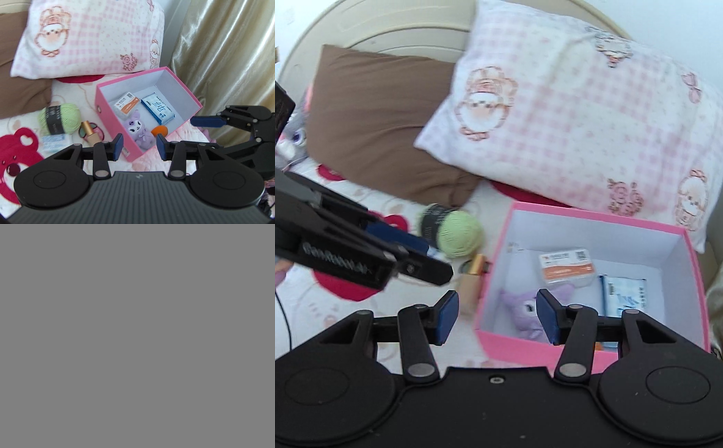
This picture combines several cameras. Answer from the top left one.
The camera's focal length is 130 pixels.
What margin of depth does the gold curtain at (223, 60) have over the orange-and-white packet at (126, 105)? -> ~198mm.
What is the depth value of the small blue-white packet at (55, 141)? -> ~272mm.
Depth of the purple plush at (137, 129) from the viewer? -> ~358mm.
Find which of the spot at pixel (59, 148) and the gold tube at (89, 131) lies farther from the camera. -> The gold tube at (89, 131).
